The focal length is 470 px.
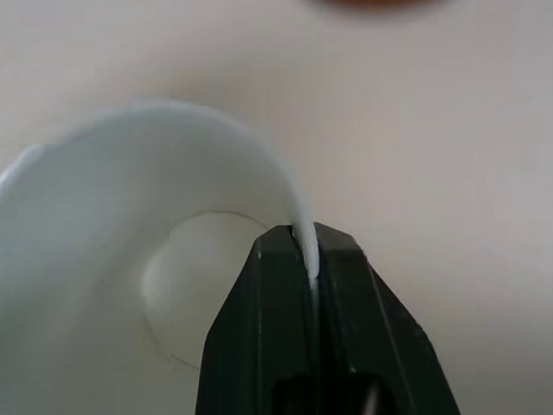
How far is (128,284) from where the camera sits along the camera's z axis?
0.443 ft

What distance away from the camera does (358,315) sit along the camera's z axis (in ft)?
0.215

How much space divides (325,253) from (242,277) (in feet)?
0.045

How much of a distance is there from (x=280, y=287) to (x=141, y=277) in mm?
82

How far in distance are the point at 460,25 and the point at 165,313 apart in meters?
0.158

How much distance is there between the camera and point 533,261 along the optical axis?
18.2cm

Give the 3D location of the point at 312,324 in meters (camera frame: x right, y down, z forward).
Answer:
(0.005, 0.017, 0.067)

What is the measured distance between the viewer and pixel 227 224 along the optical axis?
0.453ft

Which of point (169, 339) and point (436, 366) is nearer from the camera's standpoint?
point (436, 366)

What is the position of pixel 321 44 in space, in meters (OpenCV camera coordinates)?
(0.020, -0.072, 0.208)

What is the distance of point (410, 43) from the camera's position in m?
0.197

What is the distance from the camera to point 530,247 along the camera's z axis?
0.598 ft

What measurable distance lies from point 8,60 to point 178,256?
21.0 cm

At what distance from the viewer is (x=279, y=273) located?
71 millimetres

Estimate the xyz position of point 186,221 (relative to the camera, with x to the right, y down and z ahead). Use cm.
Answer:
(-2.7, 0.4, 13.9)

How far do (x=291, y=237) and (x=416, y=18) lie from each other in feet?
0.499

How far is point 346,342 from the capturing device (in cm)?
6.2

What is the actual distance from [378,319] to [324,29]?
6.71 inches

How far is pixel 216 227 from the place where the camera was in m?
0.138
